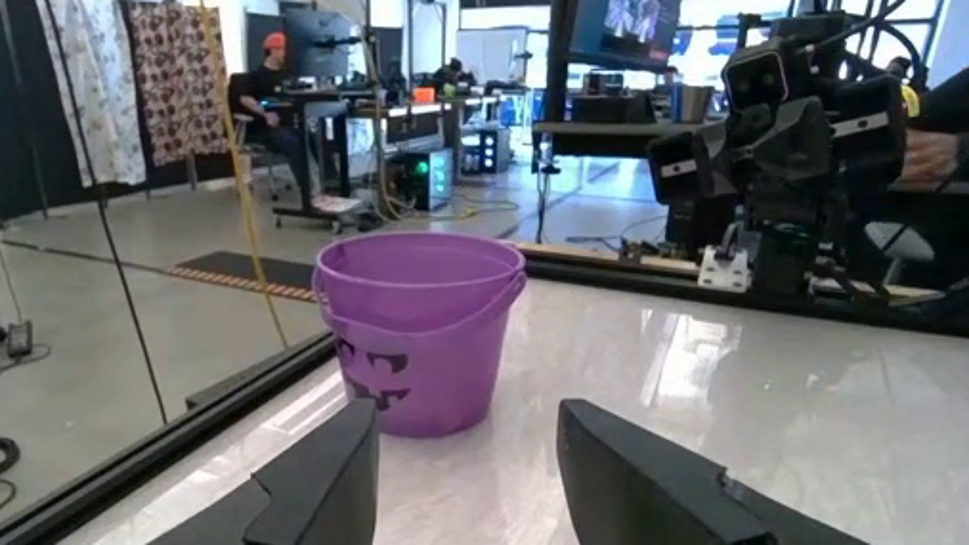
Determine the left-right offset of the purple bucket at (417, 291) from the fingertips. Round it.
Answer: left 1 cm
